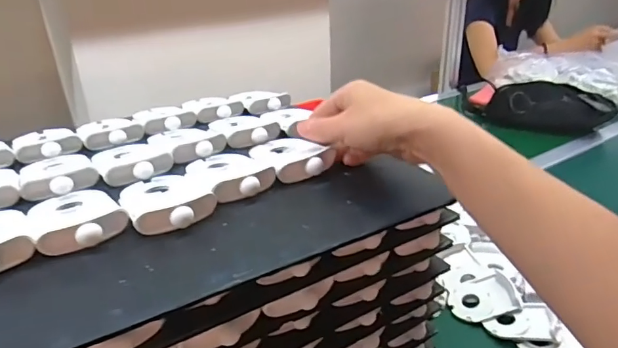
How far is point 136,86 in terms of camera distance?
1.436 meters

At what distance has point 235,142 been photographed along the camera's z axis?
1.500ft

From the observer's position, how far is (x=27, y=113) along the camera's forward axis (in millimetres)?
1568

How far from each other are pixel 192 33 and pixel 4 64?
600mm

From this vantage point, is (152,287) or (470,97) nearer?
(152,287)

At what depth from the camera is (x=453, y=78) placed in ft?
4.652

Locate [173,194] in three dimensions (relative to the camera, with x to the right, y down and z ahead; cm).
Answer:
(-10.1, 1.5, 35.1)

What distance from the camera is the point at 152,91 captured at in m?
1.454

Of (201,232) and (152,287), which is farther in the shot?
(201,232)

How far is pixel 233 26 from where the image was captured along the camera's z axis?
147.5 cm

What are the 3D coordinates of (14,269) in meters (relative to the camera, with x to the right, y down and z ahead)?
(-0.188, 0.061, 0.299)

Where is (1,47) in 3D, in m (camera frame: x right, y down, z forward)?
(-0.947, -0.389, 1.444)

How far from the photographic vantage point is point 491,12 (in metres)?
1.609

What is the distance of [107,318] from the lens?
0.252 metres

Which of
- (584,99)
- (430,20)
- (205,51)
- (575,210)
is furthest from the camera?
(430,20)

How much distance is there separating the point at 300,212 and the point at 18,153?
28.6cm

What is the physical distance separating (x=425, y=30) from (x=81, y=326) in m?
2.325

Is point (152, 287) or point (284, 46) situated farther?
point (284, 46)

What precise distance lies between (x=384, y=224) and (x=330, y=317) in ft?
0.299

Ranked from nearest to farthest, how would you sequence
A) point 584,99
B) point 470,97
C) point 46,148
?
point 46,148 < point 584,99 < point 470,97

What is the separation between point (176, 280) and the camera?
281 millimetres

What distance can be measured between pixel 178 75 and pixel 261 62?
26.6 centimetres

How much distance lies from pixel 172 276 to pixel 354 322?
0.546ft
